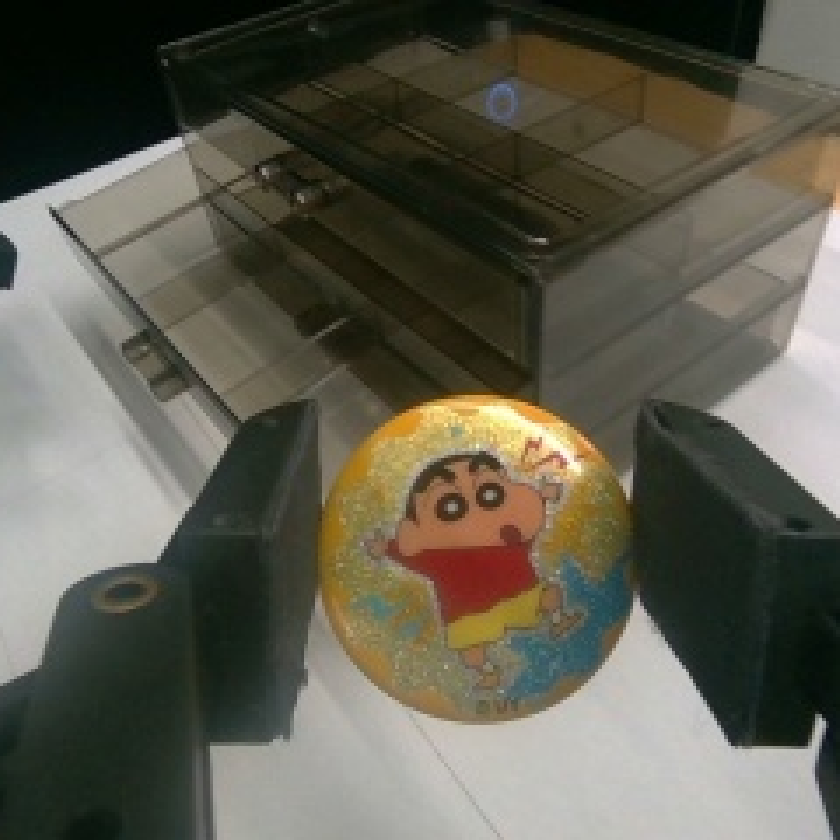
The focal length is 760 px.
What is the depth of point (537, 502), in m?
0.088
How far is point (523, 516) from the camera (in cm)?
8.8
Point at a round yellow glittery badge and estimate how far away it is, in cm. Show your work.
Pixel: (477, 579)
Edge pixels: (476, 397), (476, 719)
Span in pixels = 719 − 397 = 322 px
True span ≈ 3.7 cm
Depth = focal length × true span / span in pixels = 760 × 3.7 / 322 = 8.7 cm
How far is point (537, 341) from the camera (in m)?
0.185
